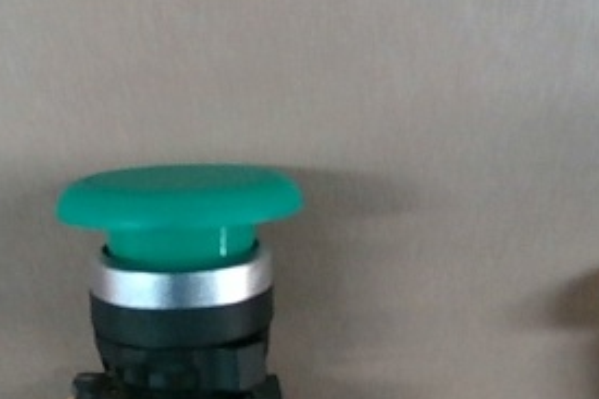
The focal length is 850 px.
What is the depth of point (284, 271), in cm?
15.6
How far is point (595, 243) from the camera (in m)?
0.152
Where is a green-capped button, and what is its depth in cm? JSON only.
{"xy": [170, 216], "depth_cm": 12.7}
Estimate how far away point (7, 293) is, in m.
0.160
